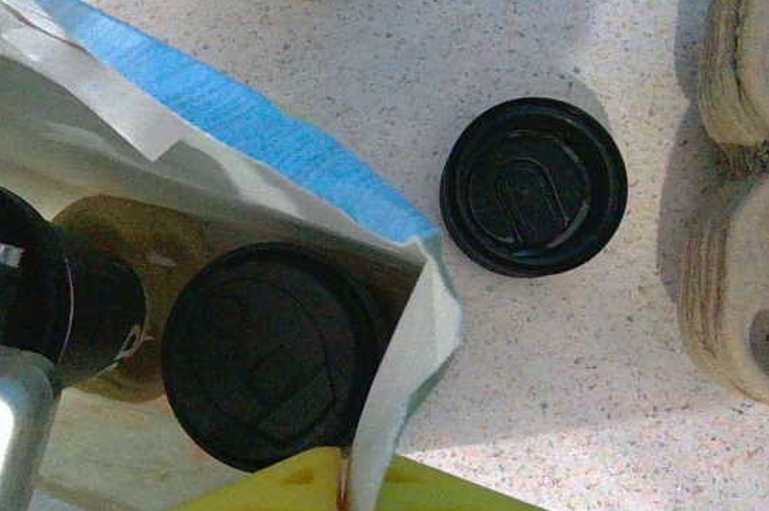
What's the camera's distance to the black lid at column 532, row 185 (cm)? Approximately 29.1 cm
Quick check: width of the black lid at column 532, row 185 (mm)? Approximately 90 mm
